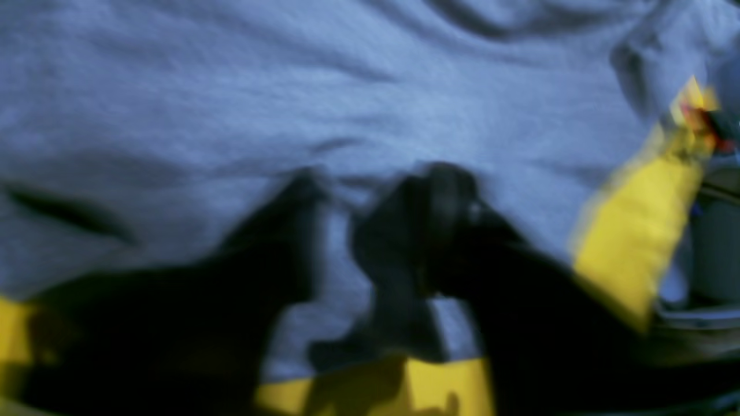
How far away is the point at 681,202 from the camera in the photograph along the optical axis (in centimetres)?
32.8

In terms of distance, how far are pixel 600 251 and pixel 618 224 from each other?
1.65 inches

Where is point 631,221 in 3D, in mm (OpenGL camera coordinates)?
(210, -8, -256)

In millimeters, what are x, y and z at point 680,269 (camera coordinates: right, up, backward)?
(1059, -203, -1078)

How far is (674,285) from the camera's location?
104.0 cm

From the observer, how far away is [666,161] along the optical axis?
315mm

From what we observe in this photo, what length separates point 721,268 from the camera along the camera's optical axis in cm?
104.1

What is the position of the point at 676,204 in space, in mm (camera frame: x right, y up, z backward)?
(309, 7, -319)

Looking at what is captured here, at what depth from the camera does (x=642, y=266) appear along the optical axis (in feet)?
0.84

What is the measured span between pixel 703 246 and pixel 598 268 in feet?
4.45

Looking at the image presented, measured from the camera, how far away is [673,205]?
314mm

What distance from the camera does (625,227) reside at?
9.83 inches

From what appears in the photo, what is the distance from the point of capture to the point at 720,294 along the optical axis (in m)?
1.01

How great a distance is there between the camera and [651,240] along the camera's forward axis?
0.27m
